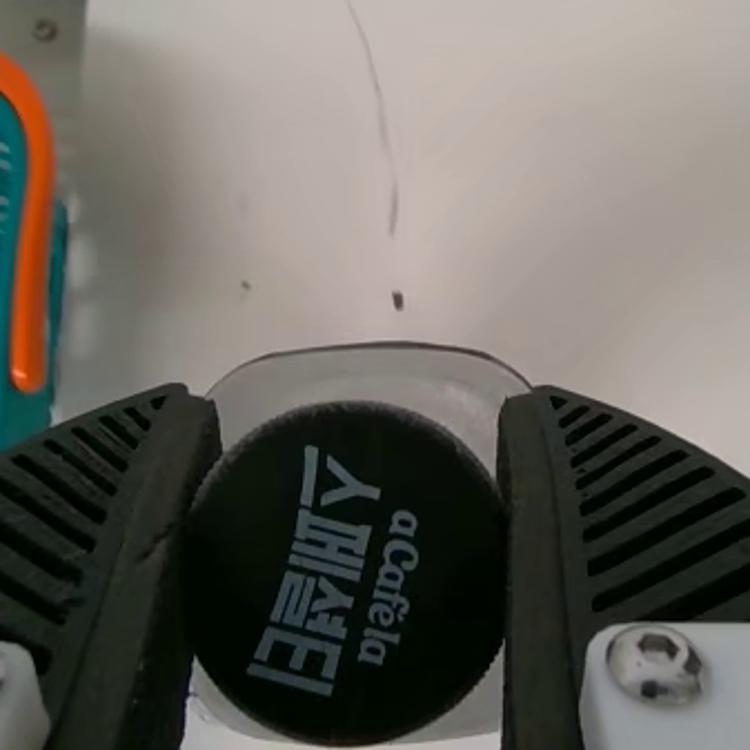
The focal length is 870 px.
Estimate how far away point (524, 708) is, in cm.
7.2
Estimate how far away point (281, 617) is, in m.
0.100
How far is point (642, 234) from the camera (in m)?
0.336
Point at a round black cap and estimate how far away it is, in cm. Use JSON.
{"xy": [341, 564], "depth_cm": 10.1}
